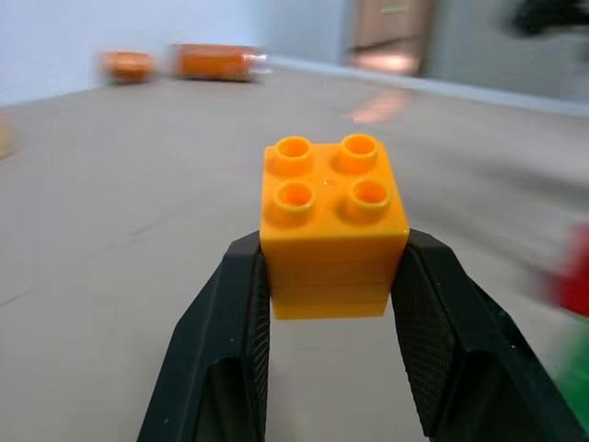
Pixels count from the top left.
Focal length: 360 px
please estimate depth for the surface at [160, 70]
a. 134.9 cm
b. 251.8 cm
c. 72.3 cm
c
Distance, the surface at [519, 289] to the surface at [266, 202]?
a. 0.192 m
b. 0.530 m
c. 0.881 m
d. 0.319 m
a
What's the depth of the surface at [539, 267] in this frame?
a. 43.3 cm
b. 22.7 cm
b
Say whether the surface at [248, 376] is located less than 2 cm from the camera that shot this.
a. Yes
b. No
b
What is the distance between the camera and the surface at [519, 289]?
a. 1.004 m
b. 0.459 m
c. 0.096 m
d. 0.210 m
d
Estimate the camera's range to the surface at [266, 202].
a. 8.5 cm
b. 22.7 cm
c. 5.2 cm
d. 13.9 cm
a
